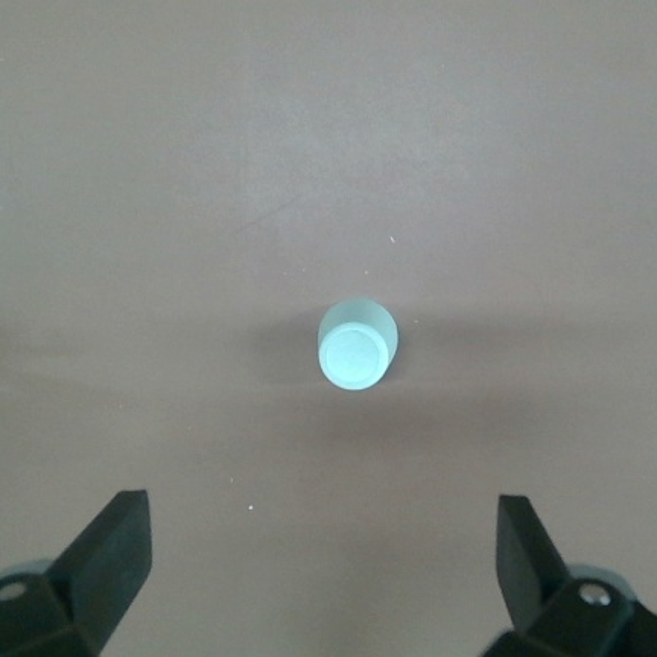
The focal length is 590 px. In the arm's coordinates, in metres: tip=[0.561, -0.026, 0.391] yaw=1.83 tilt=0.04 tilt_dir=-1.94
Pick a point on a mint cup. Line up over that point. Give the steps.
Mint cup: pixel (356, 345)
Spot straight below the gripper: (365, 333)
Gap right in the image ≈ -0.008 m
Gap up in the image ≈ -0.010 m
Image right, in the arm's axes = (cos(yaw), sin(yaw)) = (cos(1.83), sin(1.83)) = (-0.256, 0.967)
Image up, in the arm's axes = (-sin(yaw), cos(yaw)) = (-0.967, -0.256)
Move = gap right × image right + gap up × image up = -0.008 × (-0.256, 0.967) + (-0.010) × (-0.967, -0.256) = (0.012, -0.005) m
Target = tip + move = (0.561, -0.026) + (0.012, -0.005) = (0.573, -0.031) m
Distance to move = √(0.012² + (-0.005)²) = 0.013 m
Already lined up (within 0.02 m)? 0.013 < 0.02, so yes
